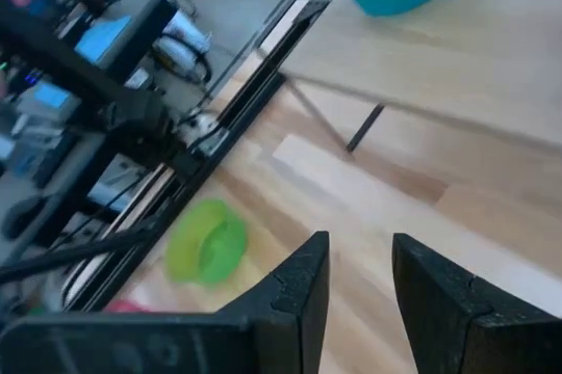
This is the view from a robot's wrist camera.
### Given the gripper's current pointing direction, how far ahead of the fingertips is the lime green bowl near 207,241? Reply in plain English.
The forward offset of the lime green bowl near 207,241 from the gripper's fingertips along the gripper's axis is 349 millimeters.

### sideways offset the lime green bowl near 207,241 vs gripper
Reply in plain English.
For the fingers to line up with the lime green bowl near 207,241, the hand should shift 198 millimeters to the left.

